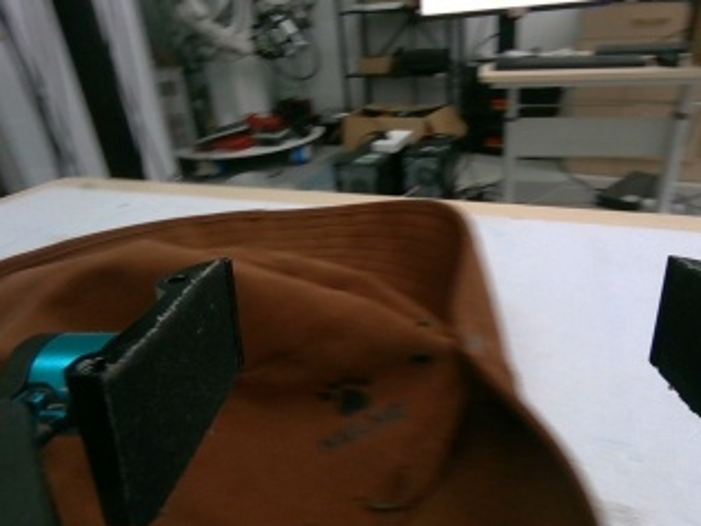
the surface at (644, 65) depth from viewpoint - 4.4 feet
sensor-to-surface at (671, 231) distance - 1.2 feet
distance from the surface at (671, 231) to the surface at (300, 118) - 10.7 feet
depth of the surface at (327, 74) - 11.7 feet
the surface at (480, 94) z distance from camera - 9.0 feet
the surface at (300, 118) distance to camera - 11.3 feet
